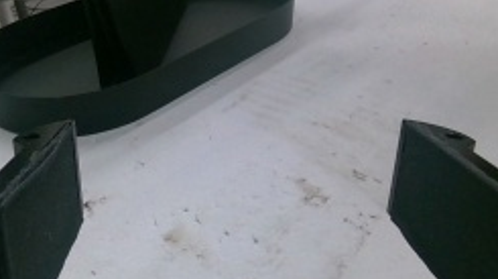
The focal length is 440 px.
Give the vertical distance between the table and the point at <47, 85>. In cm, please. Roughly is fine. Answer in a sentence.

Its height is 0 cm.

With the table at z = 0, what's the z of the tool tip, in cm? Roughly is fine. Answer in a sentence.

I'd estimate 9 cm.

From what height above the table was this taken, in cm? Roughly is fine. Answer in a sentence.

It's 16 cm up.

